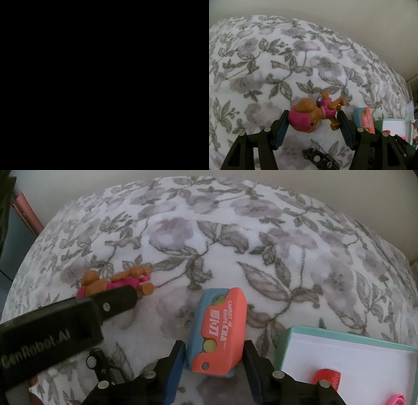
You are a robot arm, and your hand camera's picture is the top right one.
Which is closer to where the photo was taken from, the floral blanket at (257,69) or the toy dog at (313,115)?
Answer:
toy dog
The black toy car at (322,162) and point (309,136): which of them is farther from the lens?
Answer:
point (309,136)
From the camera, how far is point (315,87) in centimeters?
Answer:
17.0
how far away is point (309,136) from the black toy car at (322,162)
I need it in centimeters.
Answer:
5.0
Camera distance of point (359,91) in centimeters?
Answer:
19.5
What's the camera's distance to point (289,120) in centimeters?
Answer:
9.6
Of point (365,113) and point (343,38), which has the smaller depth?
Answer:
point (365,113)
